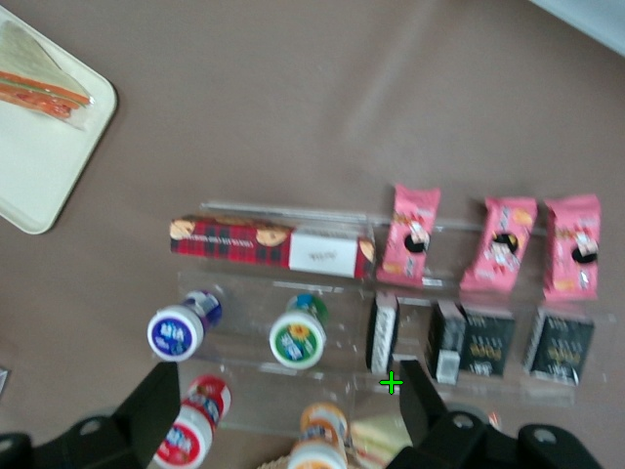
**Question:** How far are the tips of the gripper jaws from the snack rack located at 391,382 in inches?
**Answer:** 12.8

